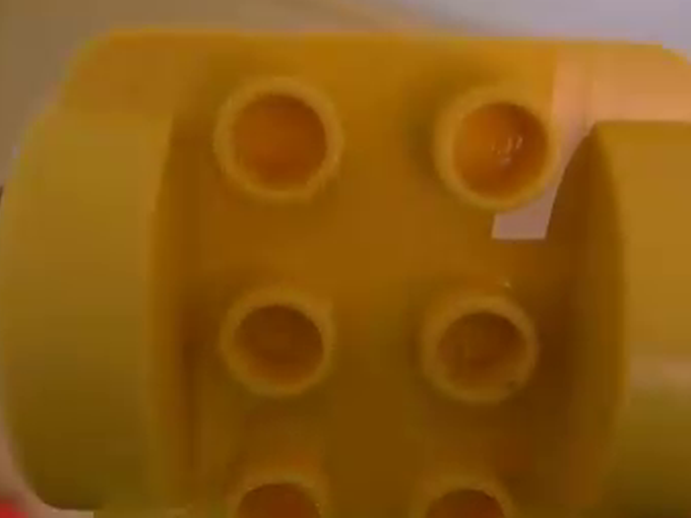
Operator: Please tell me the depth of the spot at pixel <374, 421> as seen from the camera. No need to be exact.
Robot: The spot at pixel <374, 421> has a depth from the camera of 67 millimeters.
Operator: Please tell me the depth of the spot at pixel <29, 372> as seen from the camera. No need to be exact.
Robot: The spot at pixel <29, 372> has a depth from the camera of 57 millimeters.
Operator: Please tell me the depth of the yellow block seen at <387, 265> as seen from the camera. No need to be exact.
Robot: The yellow block seen at <387, 265> has a depth from the camera of 64 millimeters.
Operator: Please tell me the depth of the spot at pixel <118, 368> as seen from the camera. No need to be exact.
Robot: The spot at pixel <118, 368> has a depth from the camera of 57 millimeters.
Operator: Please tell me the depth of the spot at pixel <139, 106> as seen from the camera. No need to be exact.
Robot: The spot at pixel <139, 106> has a depth from the camera of 63 millimeters.
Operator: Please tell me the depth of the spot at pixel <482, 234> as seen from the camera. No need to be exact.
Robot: The spot at pixel <482, 234> has a depth from the camera of 63 millimeters.
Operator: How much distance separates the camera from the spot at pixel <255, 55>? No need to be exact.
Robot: The spot at pixel <255, 55> lies at roughly 64 millimeters from the camera.
